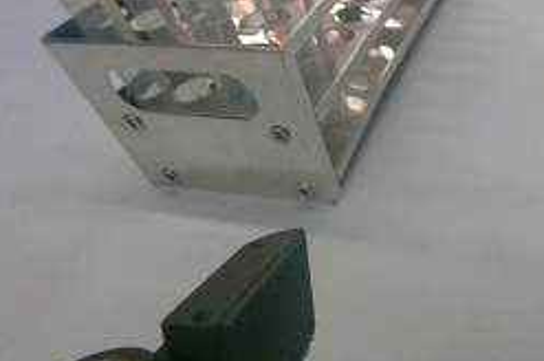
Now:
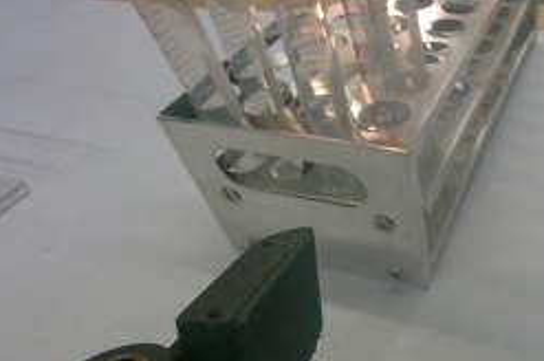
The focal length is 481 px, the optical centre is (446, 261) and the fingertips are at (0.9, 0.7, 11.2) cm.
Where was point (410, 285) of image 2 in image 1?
[320, 201]
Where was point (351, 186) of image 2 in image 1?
[248, 99]
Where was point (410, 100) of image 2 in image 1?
[290, 6]
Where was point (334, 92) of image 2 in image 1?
[216, 5]
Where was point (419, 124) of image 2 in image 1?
[297, 25]
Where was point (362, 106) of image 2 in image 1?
[243, 15]
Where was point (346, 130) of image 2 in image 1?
[226, 36]
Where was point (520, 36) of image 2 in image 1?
out of view
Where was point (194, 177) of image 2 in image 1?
[94, 105]
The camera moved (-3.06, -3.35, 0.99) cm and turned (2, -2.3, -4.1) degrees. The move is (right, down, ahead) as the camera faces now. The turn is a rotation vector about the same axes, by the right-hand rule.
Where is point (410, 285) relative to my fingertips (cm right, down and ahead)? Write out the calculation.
Match in image 1: (320, 201)
Lens distortion: small
With the camera's turn undone = (320, 201) rotated by (-2, 2.3, 4.1) degrees = (345, 210)
Shift in y = 210 − 285 = -75 px
Pixels from centre = 210 − 261 = -51 px
Depth = (focal length × move down − pixels from centre × move ahead) ÷ shift = (481 × (-3.35) − (-51) × 0.99) ÷ (-75) = (-1611.35 − (-50.49)) ÷ (-75) = -1560.86 ÷ (-75) = 20.8 cm
Right of the camera = (x − centre x) × depth ÷ focal length = (410 − 446) × 20.8 ÷ 481 = -1.6 cm
Down from the camera = (y − centre y) × depth ÷ focal length = (285 − 261) × 20.8 ÷ 481 = 1.0 cm
Offset = (right, down, depth) − fingertips = (-1.6, 1.0, 20.8) − (0.9, 0.7, 11.2) = (-2.5, 0.3, 9.6) cm
Would closing now pinch that exact spot? no
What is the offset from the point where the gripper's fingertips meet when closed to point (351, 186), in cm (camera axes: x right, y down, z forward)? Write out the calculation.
Match in image 1: (248, 99)
Lens distortion: small
With the camera's turn undone = (248, 99) rotated by (-2, 2.3, 4.1) degrees = (283, 107)
Shift in y = 107 − 186 = -79 px
Pixels from centre = 107 − 261 = -154 px
Depth = (focal length × move down − pixels from centre × move ahead) ÷ shift = (481 × (-3.35) − (-154) × 0.99) ÷ (-79) = (-1611.35 − (-152.46)) ÷ (-79) = -1458.89 ÷ (-79) = 18.5 cm
Right of the camera = (x − centre x) × depth ÷ focal length = (351 − 446) × 18.5 ÷ 481 = -3.7 cm
Down from the camera = (y − centre y) × depth ÷ focal length = (186 − 261) × 18.5 ÷ 481 = -2.9 cm
Offset = (right, down, depth) − fingertips = (-3.7, -2.9, 18.5) − (0.9, 0.7, 11.2) = (-4.6, -3.6, 7.3) cm
Would closing now pinch that exact spot? no
